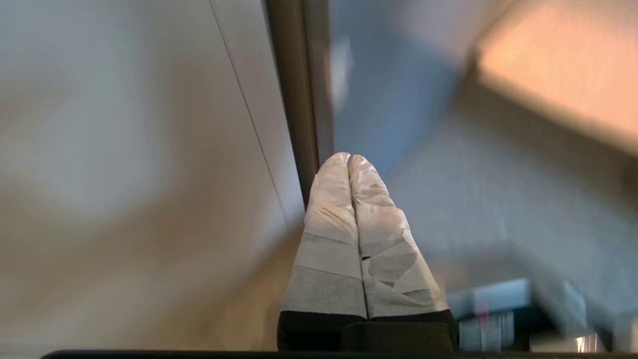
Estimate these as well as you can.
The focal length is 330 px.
- depth of the point at <465, 103>: 51.4 inches
- nearest pick (the point at <55, 25>, the point at <50, 291>): The point at <55, 25>
- more distant of the point at <48, 38> / the point at <446, 131>: The point at <446, 131>
- closer one (the point at <486, 165>, the point at <249, 14>): The point at <249, 14>
- estimated 3D distance, the point at <55, 25> to the point at <486, 165>: 46.9 inches
- distance between the point at <249, 14> and the point at <48, 38>: 7.9 inches
